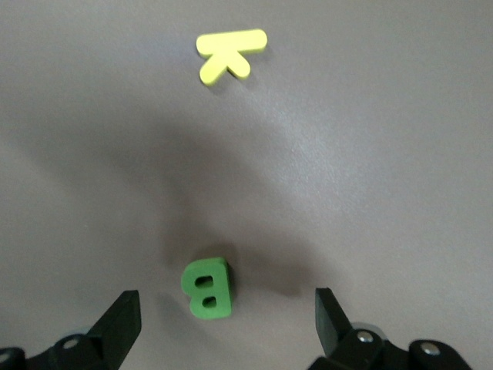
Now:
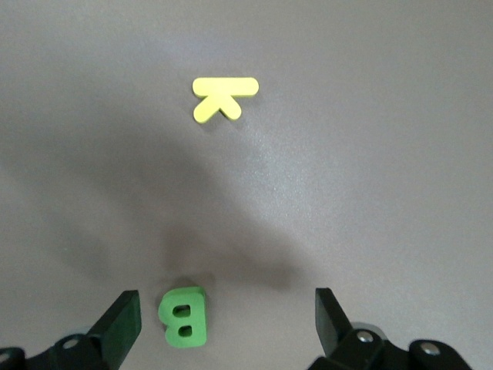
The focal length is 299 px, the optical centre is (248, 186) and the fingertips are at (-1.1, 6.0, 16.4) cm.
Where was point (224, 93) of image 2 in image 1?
[231, 50]
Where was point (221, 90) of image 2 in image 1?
[227, 46]
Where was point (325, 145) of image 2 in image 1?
[345, 98]
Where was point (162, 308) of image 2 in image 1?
[185, 280]
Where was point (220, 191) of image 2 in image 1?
[234, 156]
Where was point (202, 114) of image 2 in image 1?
[209, 75]
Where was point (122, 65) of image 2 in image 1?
[122, 31]
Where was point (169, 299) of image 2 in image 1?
[191, 270]
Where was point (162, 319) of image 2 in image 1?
[185, 290]
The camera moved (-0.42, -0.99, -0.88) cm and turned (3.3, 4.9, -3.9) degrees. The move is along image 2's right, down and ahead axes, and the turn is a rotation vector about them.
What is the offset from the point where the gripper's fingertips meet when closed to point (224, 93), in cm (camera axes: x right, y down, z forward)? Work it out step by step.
Same point in image 1: (231, 50)
Lens distortion: small
Without the rotation = (231, 50) rotated by (-3.3, -4.9, 3.9) degrees = (214, 68)
Shift in y = 68 - 93 = -25 px
Pixels from centre = 68 - 186 = -118 px
Depth = (focal length * move down - pixels from centre * move ahead) / shift = (299 * (-0.99) - (-118) * (-0.88)) / (-25) = (-296.01 - 103.84) / (-25) = -399.85 / (-25) = 16.0 cm
Right of the camera = (x - centre x) * depth / focal length = (224 - 248) * 16.0 / 299 = -1.3 cm
Down from the camera = (y - centre y) * depth / focal length = (93 - 186) * 16.0 / 299 = -5.0 cm
From the fingertips = (right, down, depth) - fingertips = (-1.3, -5.0, 16.0) - (-1.1, 6.0, 16.4) = (-0.2, -11.0, -0.4) cm
If I closed now, would that point be between the fingertips? no
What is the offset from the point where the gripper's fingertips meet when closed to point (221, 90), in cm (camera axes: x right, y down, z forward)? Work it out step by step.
Same point in image 1: (227, 46)
Lens distortion: small
Without the rotation = (227, 46) rotated by (-3.3, -4.9, 3.9) degrees = (211, 63)
Shift in y = 63 - 90 = -27 px
Pixels from centre = 63 - 186 = -123 px
Depth = (focal length * move down - pixels from centre * move ahead) / shift = (299 * (-0.99) - (-123) * (-0.88)) / (-27) = (-296.01 - 108.24) / (-27) = -404.25 / (-27) = 15.0 cm
Right of the camera = (x - centre x) * depth / focal length = (221 - 248) * 15.0 / 299 = -1.4 cm
Down from the camera = (y - centre y) * depth / focal length = (90 - 186) * 15.0 / 299 = -4.8 cm
From the fingertips = (right, down, depth) - fingertips = (-1.4, -4.8, 15.0) - (-1.1, 6.0, 16.4) = (-0.3, -10.8, -1.4) cm
If I closed now, would that point be between the fingertips? no
